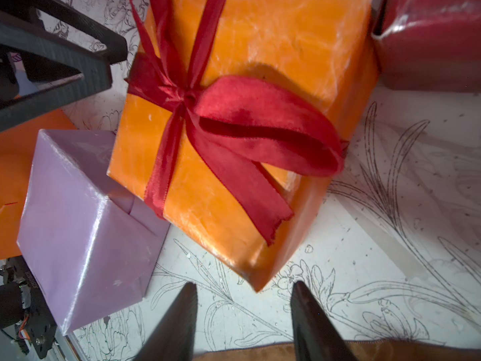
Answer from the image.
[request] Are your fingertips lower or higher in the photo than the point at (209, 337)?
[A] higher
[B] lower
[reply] A
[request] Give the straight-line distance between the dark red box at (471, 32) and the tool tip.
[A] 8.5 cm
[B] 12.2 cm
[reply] B
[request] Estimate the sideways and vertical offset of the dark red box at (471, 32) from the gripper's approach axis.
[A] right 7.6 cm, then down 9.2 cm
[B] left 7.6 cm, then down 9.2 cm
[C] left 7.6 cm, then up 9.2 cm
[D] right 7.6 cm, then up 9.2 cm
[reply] D
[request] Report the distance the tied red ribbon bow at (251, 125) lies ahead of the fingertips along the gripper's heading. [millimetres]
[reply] 25 mm.
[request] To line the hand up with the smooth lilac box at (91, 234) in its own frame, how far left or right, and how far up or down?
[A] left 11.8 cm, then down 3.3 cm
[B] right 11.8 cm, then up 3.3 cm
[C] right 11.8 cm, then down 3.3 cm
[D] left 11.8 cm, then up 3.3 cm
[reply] A
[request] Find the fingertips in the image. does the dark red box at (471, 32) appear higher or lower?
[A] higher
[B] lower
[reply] A
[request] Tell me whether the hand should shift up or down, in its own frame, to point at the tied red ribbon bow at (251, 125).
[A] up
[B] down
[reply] A
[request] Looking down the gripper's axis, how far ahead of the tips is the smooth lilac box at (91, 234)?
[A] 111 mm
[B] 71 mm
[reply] B
